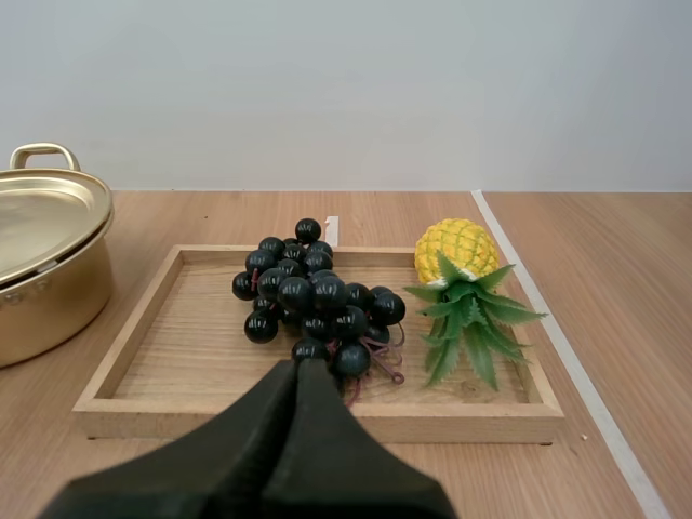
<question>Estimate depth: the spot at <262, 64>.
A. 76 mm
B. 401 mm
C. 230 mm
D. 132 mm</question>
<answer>B. 401 mm</answer>
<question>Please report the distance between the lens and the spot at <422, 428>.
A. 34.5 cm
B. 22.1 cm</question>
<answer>B. 22.1 cm</answer>
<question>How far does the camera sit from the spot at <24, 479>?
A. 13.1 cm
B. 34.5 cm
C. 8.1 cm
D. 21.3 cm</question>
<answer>D. 21.3 cm</answer>
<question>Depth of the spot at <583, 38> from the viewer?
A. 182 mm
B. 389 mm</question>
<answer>B. 389 mm</answer>
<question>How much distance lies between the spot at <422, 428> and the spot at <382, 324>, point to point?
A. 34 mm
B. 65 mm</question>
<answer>B. 65 mm</answer>
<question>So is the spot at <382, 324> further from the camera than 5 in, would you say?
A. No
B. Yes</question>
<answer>B. Yes</answer>
